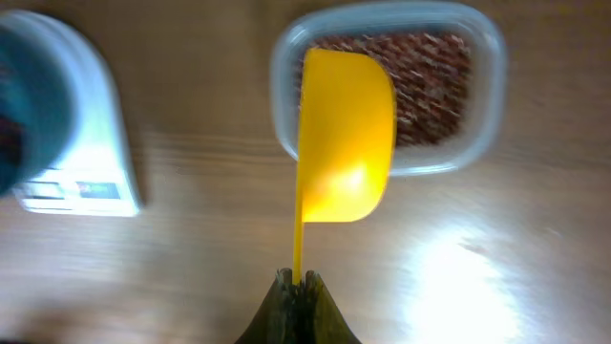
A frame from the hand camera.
Between point (x=467, y=105) and point (x=179, y=61), the nearer to the camera turns out to be point (x=467, y=105).
Checking point (x=485, y=230) against point (x=587, y=43), the farther from the camera turns out to be point (x=485, y=230).
Point (x=127, y=25) appears at a camera distance of 31.6 cm.
